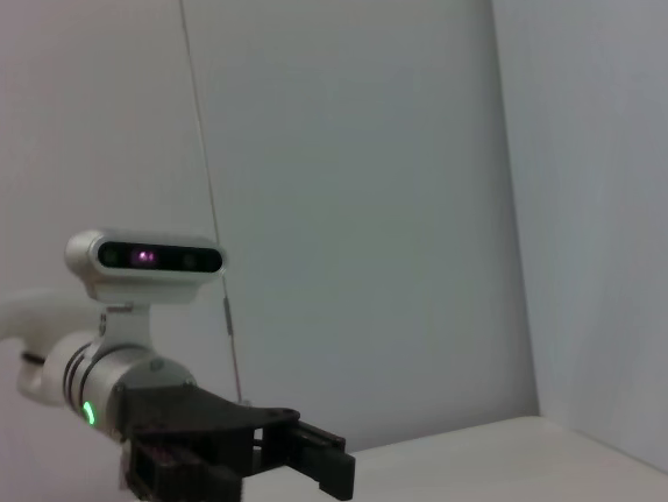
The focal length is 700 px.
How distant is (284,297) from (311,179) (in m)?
0.13

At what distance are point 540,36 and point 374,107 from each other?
0.18m

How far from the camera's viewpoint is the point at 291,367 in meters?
0.79

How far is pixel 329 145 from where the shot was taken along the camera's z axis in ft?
2.53

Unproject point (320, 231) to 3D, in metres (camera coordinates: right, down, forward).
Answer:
(-0.015, -0.022, 0.779)

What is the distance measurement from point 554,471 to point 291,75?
0.49 m

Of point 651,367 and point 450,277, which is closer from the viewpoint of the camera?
point 651,367

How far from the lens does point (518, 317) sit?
0.84m

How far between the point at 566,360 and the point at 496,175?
22.3 cm

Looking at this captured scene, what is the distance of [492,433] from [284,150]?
0.40 metres

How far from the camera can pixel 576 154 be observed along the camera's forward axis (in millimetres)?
699

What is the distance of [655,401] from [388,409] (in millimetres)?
293

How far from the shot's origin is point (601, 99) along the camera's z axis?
25.78 inches

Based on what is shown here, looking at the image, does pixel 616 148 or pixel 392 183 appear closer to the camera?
pixel 616 148

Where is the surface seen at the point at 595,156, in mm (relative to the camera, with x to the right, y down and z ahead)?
(249, -90, 674)

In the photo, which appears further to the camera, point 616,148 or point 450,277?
point 450,277

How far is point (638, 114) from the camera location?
2.019 feet

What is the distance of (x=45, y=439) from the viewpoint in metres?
0.74

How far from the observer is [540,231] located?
0.78m

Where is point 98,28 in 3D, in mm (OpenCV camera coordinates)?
(-231, -219, 708)

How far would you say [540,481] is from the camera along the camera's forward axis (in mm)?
680
